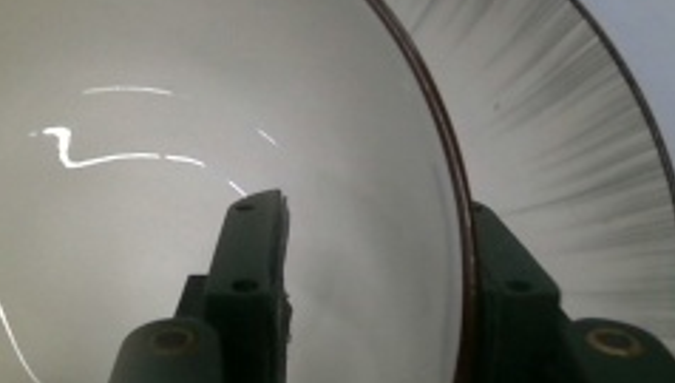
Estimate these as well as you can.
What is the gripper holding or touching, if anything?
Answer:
Its jaws are on either side of a shiny, pale dish's dark rim, but it isn't clear whether they are gripping it.
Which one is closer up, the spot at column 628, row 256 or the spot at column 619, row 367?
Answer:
spot at column 619, row 367
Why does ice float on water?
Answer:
Ice is less dense than liquid water.
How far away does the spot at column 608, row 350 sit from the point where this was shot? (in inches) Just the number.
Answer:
2.7
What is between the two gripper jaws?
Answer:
A dish's dark brown rim
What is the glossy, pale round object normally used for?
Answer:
Holding food or drink
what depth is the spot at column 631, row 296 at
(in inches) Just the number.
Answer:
4.6
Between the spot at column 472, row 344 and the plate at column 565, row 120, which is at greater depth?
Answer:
plate at column 565, row 120
